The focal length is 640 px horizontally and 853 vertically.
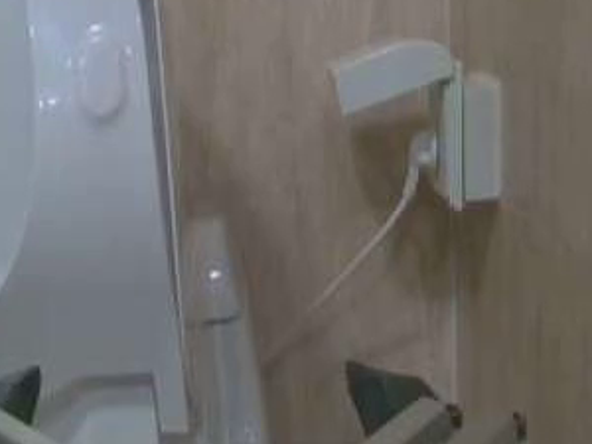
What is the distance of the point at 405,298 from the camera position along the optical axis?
0.837 meters

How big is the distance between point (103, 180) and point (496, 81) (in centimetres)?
42.4

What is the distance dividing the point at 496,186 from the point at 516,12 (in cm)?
13.0

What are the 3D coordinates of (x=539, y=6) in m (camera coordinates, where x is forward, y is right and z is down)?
(0.575, 0.198, -0.136)

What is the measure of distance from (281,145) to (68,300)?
0.422 m

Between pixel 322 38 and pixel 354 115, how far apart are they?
0.080m

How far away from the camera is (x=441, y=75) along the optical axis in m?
0.665

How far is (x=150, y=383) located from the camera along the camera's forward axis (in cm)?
44.9

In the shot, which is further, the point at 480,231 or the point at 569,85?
the point at 480,231

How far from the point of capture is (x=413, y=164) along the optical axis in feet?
2.362

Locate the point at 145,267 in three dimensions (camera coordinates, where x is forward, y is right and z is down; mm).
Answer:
(416, -101, 22)

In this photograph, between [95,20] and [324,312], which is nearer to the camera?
[95,20]

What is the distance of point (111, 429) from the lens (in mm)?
462

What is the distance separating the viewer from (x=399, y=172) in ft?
2.697

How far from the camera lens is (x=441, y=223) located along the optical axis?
2.729 feet

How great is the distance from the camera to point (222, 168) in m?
0.800

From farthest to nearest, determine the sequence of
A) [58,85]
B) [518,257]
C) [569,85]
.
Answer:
[518,257]
[569,85]
[58,85]

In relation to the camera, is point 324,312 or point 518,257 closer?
point 518,257

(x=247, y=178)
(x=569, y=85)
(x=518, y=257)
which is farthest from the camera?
(x=247, y=178)

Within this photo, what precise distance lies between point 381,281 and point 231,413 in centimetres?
27.7

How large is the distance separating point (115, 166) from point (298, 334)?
466mm

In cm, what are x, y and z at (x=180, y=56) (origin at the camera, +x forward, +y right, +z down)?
(77.3, -14.4, -15.4)

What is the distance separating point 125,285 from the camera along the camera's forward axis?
41.9cm
